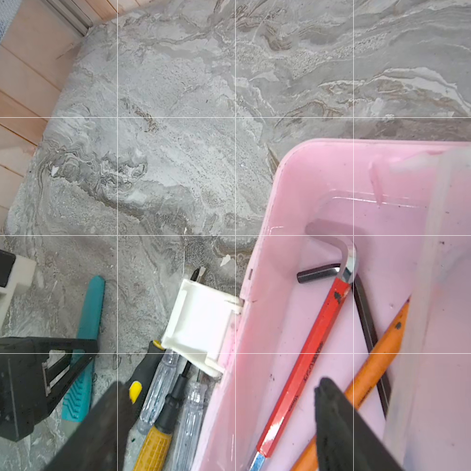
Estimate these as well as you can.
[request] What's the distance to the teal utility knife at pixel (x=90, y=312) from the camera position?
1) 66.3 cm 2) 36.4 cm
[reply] 2
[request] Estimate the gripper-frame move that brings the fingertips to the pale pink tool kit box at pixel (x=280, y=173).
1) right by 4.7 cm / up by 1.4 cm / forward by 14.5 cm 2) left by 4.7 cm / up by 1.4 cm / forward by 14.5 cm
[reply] 1
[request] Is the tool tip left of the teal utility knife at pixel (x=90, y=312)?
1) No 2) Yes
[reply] 1
